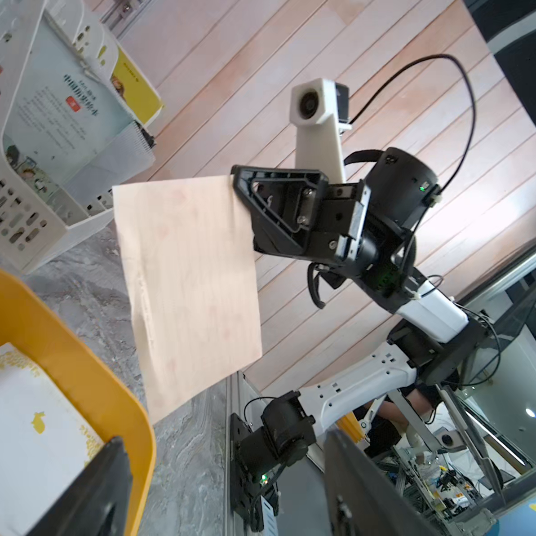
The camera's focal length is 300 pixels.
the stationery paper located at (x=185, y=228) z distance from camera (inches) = 8
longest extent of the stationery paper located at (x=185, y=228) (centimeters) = 14
